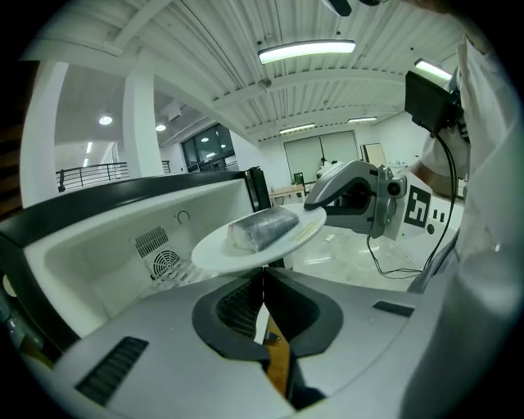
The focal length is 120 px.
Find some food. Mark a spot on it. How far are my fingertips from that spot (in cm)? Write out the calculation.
Where the fingertips would meet: pixel (271, 265), depth ≈ 11.0 cm
Food: pixel (263, 229), depth ≈ 11.3 cm
Ahead = object depth − fingertip depth = 11.3 − 11.0 = 0.3 cm
Right of the fingertips ≈ -0.8 cm
Down from the fingertips ≈ -3.4 cm
Total distance = √(ahead² + right² + down²) = √(0.3² + (-0.8)² + (-3.4)²) = 3.5 cm
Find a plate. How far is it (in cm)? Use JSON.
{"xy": [221, 251], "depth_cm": 12.2}
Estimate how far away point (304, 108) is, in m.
2.851
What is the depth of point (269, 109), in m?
2.698
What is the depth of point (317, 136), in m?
4.821
